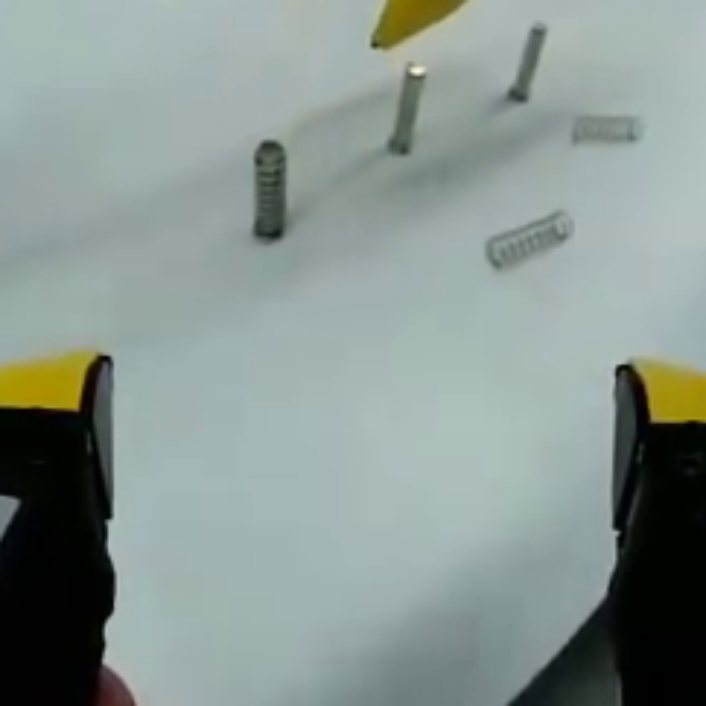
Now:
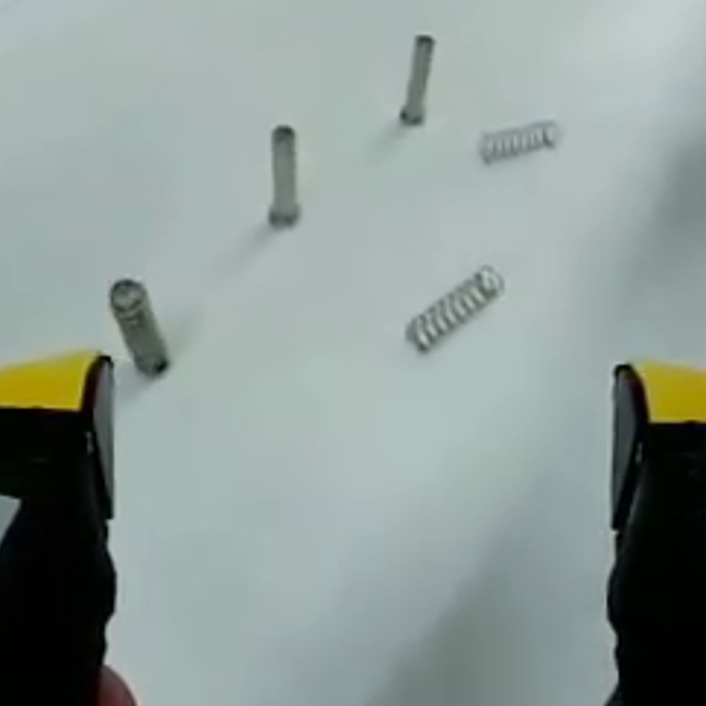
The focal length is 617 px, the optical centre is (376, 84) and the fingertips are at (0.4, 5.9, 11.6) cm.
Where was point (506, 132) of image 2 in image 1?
[596, 119]
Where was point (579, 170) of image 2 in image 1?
[654, 160]
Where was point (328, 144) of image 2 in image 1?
[443, 104]
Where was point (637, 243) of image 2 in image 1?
[693, 228]
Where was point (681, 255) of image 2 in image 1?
out of view
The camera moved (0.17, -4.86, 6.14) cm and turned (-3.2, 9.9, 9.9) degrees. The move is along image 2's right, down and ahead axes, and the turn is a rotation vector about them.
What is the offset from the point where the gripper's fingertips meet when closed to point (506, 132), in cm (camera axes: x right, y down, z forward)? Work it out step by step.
In image 1: (596, 119)
Lens distortion: small
Corrected for the turn = (596, 119) rotated by (3.2, -9.9, -9.9) degrees = (482, 56)
Shift in y = 56 - 132 = -76 px
Pixels from centre = 56 - 84 = -28 px
Depth = (focal length · move down - pixels from centre · move ahead) / shift = (617 · (-4.86) - (-28) · 6.14) / (-76) = (-2998.62 - (-171.92)) / (-76) = -2826.7 / (-76) = 37.2 cm
Right of the camera ≈ 8.0 cm
Down from the camera ≈ 3.0 cm
From the fingertips = (right, down, depth) - fingertips = (8.0, 3.0, 37.2) - (0.4, 5.9, 11.6) = (7.6, -2.9, 25.6) cm
Would the fingertips close on that exact spot? no
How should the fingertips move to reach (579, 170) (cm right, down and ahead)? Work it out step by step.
In image 1: (654, 160)
Lens distortion: large, but it mostly cancels out here
Corrected for the turn = (654, 160) rotated by (3.2, -9.9, -9.9) degrees = (539, 85)
Shift in y = 85 - 170 = -85 px
Pixels from centre = 85 - 84 = 1 px
Depth = (focal length · move down - pixels from centre · move ahead) / shift = (617 · (-4.86) - 1 · 6.14) / (-85) = (-2998.62 - 6.14) / (-85) = -3004.76 / (-85) = 35.4 cm
Right of the camera ≈ 12.2 cm
Down from the camera ≈ 5.2 cm
From the fingertips = (right, down, depth) - fingertips = (12.2, 5.2, 35.4) - (0.4, 5.9, 11.6) = (11.8, -0.7, 23.8) cm
Would the fingertips close on that exact spot? no
